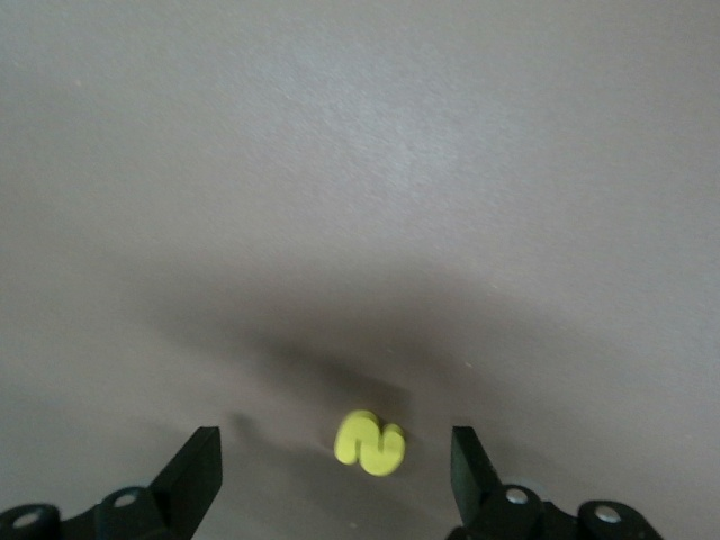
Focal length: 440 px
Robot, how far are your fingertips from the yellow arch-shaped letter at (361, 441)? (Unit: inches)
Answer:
0.4 inches
